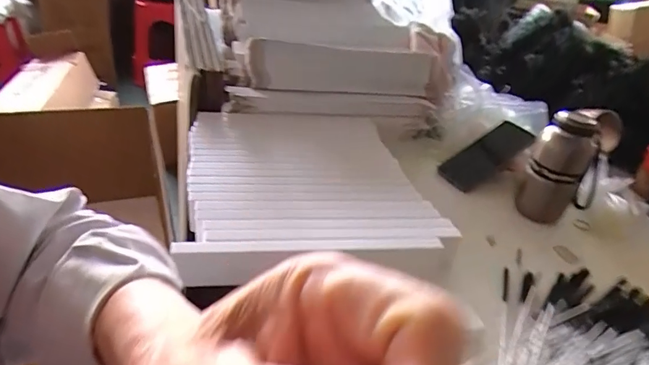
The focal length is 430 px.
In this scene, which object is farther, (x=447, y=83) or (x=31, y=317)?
(x=447, y=83)

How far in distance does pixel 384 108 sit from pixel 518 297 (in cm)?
41.3

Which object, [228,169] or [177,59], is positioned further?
[177,59]

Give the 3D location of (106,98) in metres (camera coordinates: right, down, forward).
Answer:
(-1.145, -0.442, 2.263)

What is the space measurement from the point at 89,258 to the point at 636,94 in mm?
899

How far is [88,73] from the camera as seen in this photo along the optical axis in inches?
89.23

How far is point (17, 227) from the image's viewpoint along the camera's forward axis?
0.266 metres

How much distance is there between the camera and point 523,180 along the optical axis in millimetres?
649

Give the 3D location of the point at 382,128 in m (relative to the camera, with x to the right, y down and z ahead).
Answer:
(0.113, -0.104, 0.834)

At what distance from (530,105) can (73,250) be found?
0.730 meters

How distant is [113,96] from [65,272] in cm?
233.0

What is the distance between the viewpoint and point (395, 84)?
735mm

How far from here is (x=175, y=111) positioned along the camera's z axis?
78.48 inches

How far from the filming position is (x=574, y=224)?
0.636 meters

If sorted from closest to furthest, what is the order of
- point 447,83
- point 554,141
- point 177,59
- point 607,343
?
point 607,343, point 554,141, point 447,83, point 177,59

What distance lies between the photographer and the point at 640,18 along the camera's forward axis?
223.4cm

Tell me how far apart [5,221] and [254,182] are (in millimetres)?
668

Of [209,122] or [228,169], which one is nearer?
[209,122]

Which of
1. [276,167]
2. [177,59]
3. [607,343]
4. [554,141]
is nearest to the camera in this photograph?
[607,343]

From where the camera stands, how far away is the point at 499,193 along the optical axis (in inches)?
26.82

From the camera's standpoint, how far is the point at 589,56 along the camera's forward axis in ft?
2.751

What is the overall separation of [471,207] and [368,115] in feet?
0.826

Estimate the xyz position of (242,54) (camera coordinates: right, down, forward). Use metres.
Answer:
(-0.156, -0.243, 0.822)
